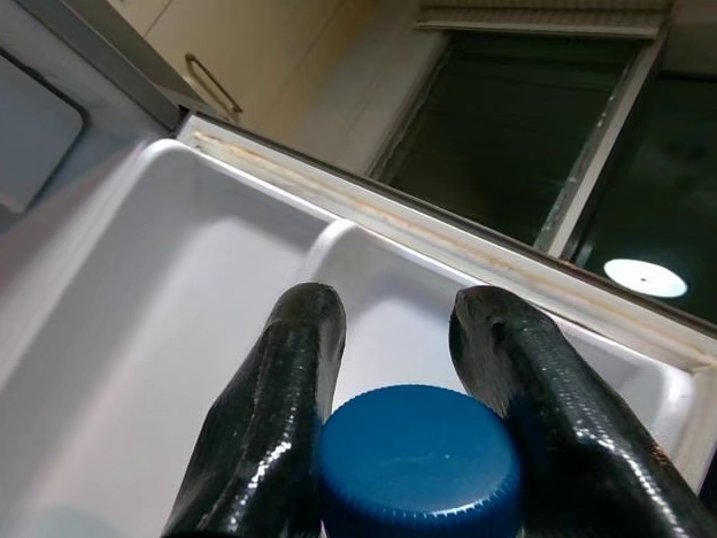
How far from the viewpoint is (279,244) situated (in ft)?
1.011

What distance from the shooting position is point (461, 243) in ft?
0.891

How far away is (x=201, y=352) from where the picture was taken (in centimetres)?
29.1

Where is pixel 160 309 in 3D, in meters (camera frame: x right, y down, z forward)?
(-0.133, 0.027, 0.312)

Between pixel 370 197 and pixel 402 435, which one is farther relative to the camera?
pixel 370 197

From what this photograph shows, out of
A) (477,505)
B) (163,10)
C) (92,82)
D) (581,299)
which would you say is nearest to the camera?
(477,505)

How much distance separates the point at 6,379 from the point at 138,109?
0.734 feet

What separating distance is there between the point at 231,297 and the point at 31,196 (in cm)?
24.6

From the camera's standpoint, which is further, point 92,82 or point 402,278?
point 92,82

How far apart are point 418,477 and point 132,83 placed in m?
0.386

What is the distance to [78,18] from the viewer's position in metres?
0.305

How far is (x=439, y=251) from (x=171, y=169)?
0.595 feet

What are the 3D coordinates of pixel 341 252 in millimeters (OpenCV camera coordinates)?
(-9, -9, 252)

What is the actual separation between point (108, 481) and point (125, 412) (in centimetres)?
4.0

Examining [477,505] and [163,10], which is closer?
[477,505]

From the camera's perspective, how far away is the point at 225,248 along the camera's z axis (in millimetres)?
317

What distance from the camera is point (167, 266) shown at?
318mm

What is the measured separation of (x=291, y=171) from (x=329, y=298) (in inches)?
10.23

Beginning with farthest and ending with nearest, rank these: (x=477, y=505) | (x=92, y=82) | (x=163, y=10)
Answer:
(x=163, y=10) > (x=92, y=82) > (x=477, y=505)

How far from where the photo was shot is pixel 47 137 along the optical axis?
1.304 feet

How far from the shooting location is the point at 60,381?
0.966ft

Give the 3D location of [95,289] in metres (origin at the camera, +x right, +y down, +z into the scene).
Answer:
(-0.166, 0.013, 0.292)

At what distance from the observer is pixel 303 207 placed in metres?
0.308
